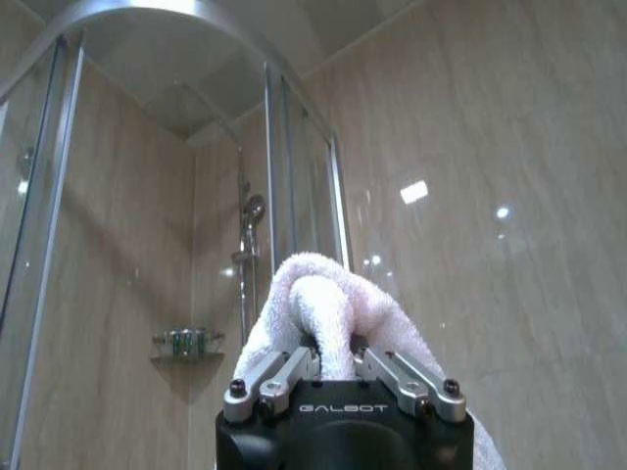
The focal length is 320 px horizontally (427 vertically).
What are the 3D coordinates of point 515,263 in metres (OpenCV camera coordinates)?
(0.568, 0.049, 0.903)

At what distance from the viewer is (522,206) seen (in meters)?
0.923

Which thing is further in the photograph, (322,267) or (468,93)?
(468,93)

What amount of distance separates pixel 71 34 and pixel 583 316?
145.3cm

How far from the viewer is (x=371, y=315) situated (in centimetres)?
21.9

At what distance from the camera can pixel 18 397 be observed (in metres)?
0.595

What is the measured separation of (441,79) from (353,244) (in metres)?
0.541

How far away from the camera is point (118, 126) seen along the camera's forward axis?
1.320 m

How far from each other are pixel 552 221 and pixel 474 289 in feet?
0.803

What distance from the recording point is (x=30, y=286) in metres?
0.636

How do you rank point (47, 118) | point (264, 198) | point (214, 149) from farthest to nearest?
point (214, 149)
point (264, 198)
point (47, 118)

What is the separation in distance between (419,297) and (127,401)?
1059 millimetres

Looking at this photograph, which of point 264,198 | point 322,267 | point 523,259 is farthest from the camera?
point 264,198

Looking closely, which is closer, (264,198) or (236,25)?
(236,25)

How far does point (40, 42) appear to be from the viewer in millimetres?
865

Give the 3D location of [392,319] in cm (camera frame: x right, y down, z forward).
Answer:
(5.3, 4.1, 22.4)

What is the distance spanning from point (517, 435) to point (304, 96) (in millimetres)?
980

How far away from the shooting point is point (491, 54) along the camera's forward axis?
1059 mm

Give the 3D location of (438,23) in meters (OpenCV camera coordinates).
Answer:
(0.456, -0.612, 1.184)

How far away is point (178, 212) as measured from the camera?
1.516 meters

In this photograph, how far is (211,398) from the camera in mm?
1300

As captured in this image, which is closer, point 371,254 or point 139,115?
point 371,254

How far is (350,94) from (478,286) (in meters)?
0.762
